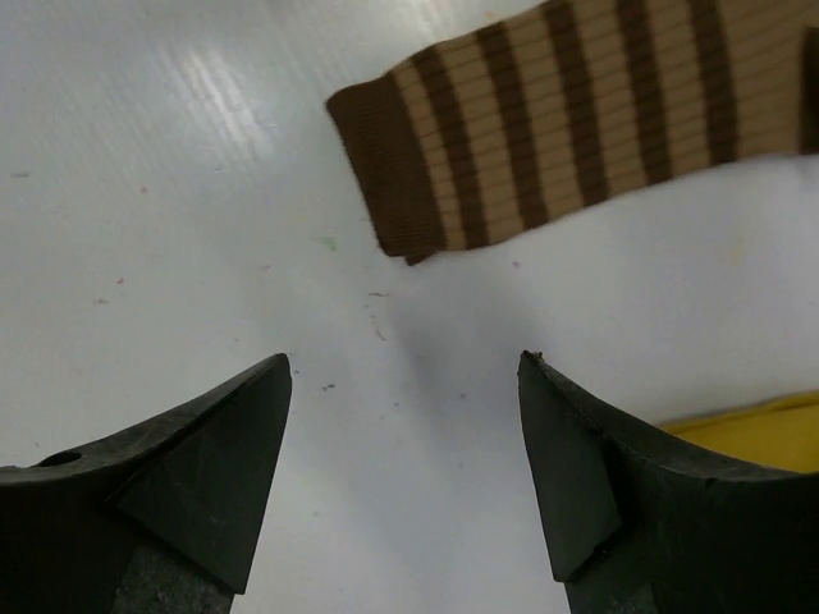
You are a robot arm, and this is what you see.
* **TCP lateral offset to the yellow fabric at 774,434:** right: 16.9cm
* **forward TCP travel left to the yellow fabric at 774,434:** 2.1cm
